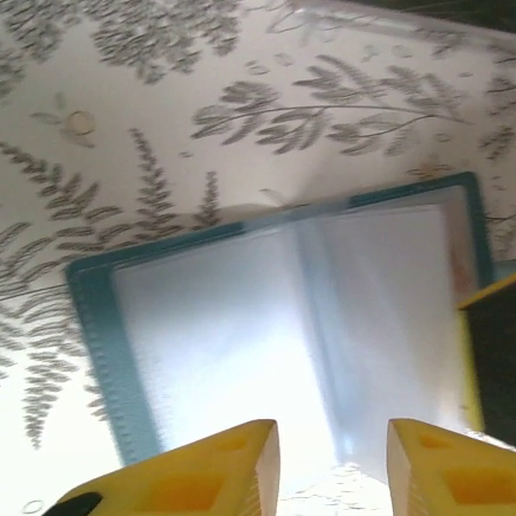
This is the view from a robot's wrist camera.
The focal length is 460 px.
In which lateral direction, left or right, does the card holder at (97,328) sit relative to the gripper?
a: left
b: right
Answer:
a: left
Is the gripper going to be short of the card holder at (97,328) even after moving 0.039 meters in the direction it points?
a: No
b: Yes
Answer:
b: Yes
